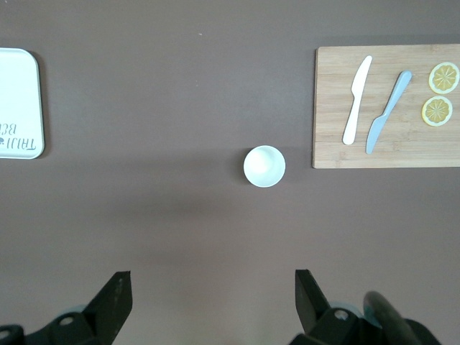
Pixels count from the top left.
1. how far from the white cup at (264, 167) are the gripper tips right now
41.6 cm.
